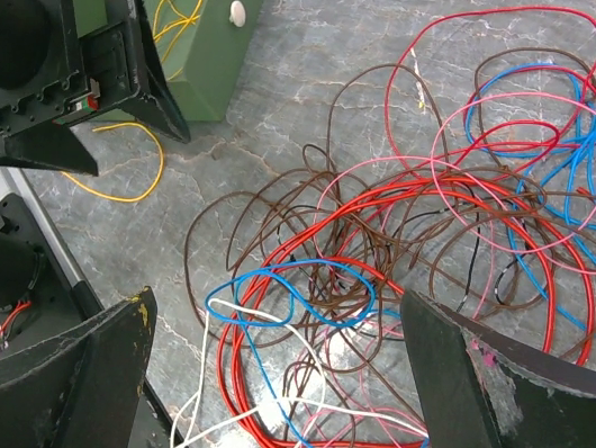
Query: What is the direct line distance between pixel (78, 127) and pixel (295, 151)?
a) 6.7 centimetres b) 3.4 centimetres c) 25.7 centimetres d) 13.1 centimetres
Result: c) 25.7 centimetres
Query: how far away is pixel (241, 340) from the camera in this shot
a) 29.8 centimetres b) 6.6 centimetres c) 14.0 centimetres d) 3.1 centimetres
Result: a) 29.8 centimetres
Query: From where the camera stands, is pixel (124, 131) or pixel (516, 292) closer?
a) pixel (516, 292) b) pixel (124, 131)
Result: a) pixel (516, 292)
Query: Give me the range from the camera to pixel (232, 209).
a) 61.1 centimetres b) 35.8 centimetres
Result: b) 35.8 centimetres
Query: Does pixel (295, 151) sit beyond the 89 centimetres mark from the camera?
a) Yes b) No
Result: b) No
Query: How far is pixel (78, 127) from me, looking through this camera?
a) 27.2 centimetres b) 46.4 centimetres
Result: b) 46.4 centimetres
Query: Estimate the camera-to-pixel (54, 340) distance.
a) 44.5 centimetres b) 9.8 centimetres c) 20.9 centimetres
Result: b) 9.8 centimetres
